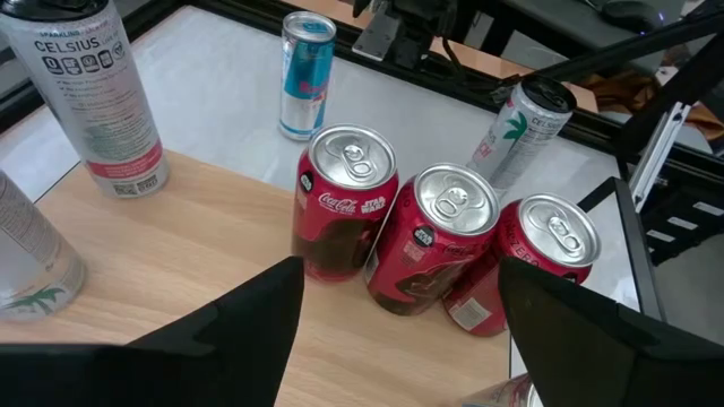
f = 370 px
### Could you figure out which of the red cans at (453, 231) and point (459, 373) is farther away?
A) point (459, 373)
B) the red cans at (453, 231)
A

### Distance of point (1, 120) from the lens?
A) 11 centimeters
B) 6 centimeters
C) 20 centimeters
D) 37 centimeters
D

### Point (31, 141): less than 55 centimeters from camera?
A) Yes
B) No
A

### Find the depth of point (302, 334).
A) 27 centimeters
B) 14 centimeters
A

### does point (151, 77) sit closer to the lens than point (568, 161) does
A) No
B) Yes
B

### Please report the distance between the lens and point (194, 122).
A) 43 centimeters
B) 66 centimeters
A

### Give me the direct distance from the red cans at (453, 231) to point (302, 334).
A) 9 centimeters
B) 3 centimeters
C) 5 centimeters
D) 14 centimeters
D

### Estimate the true distance between point (151, 77) and point (31, 141).
A) 15 centimeters
B) 8 centimeters
A

